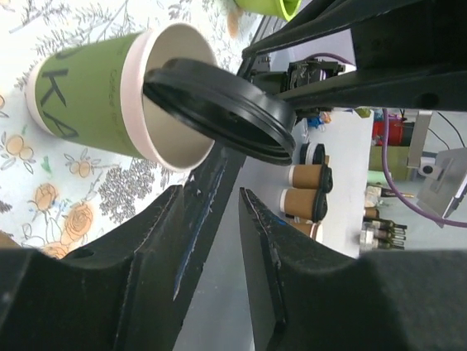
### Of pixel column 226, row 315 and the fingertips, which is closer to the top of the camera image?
The fingertips.

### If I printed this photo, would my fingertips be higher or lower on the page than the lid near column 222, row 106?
Lower.

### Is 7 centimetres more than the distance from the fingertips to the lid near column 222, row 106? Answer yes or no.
Yes.

